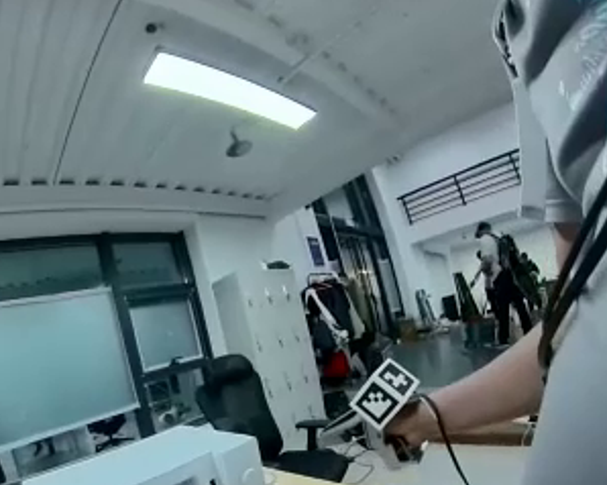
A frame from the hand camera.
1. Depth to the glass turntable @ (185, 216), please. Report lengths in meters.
Not visible
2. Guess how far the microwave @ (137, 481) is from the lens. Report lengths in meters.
About 0.38 m
